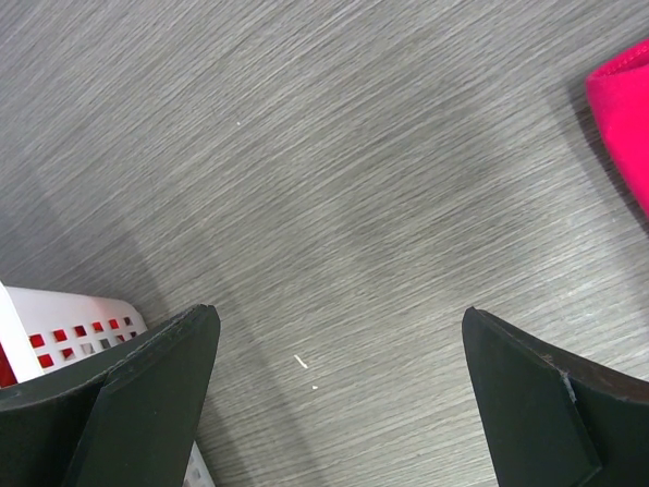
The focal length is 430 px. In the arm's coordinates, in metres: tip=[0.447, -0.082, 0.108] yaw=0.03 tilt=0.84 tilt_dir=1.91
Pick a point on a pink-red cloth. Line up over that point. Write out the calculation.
Pink-red cloth: pixel (643, 95)
Spot straight below the gripper: (395, 282)
Error right in the picture ≈ 0.106 m
Error up in the picture ≈ 0.083 m
Picture right, in the arm's axes = (cos(yaw), sin(yaw)) = (cos(0.03), sin(0.03)) = (1.000, 0.030)
Picture up, in the arm's axes = (-sin(yaw), cos(yaw)) = (-0.030, 1.000)
Move = error right × picture right + error up × picture up = 0.106 × (1.000, 0.030) + 0.083 × (-0.030, 1.000) = (0.104, 0.086) m
Target = tip + move = (0.447, -0.082) + (0.104, 0.086) = (0.551, 0.004) m
Distance to move = √(0.104² + 0.086²) = 0.135 m
Already lined up (within 0.02 m)? 0.135 ≥ 0.02, so no
